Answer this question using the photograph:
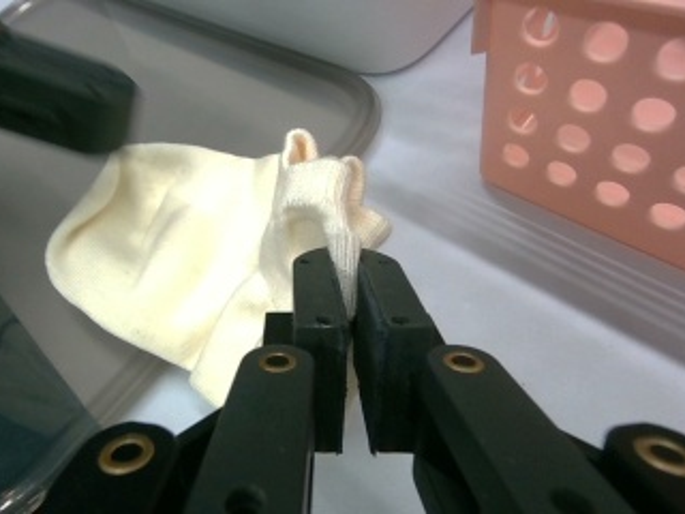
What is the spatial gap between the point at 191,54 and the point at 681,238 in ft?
0.795

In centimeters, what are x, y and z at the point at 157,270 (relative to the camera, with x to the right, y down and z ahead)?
(-6.4, 0.5, 15.5)

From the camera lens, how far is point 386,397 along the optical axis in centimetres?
7.9

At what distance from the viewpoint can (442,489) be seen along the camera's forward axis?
68mm

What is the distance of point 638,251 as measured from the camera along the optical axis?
0.520 feet

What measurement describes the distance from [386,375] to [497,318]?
0.284 feet

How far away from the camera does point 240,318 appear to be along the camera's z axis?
133 millimetres

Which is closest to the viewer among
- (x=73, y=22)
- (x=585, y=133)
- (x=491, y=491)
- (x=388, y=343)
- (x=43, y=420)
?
(x=491, y=491)

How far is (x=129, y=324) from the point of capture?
147mm

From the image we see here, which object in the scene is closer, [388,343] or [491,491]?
[491,491]

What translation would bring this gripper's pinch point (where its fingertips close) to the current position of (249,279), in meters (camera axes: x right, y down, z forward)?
(-0.027, -0.002, 0.027)

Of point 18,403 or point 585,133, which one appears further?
point 18,403

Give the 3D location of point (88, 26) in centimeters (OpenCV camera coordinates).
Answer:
(-16.9, -15.4, 29.4)

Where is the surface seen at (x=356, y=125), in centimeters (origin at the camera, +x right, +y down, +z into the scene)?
(0.6, -5.8, 20.5)

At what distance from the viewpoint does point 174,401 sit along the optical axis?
0.499 feet

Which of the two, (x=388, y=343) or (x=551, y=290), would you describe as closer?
(x=388, y=343)

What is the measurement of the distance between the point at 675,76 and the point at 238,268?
124mm

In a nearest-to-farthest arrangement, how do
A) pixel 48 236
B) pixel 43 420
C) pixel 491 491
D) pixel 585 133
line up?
1. pixel 491 491
2. pixel 585 133
3. pixel 43 420
4. pixel 48 236

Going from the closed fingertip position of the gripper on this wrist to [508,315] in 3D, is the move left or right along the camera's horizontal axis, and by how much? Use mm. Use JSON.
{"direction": "right", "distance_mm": 54}

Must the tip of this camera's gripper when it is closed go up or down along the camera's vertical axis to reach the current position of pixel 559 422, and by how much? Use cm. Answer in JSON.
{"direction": "down", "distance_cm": 3.8}

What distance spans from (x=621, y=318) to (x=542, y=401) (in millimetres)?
37

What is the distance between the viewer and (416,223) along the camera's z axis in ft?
0.580

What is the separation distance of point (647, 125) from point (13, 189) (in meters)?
0.261

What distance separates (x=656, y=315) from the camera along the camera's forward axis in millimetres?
147

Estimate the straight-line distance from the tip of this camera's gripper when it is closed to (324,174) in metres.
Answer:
0.032

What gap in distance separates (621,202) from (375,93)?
0.112 meters

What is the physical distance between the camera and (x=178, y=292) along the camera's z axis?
0.154 meters
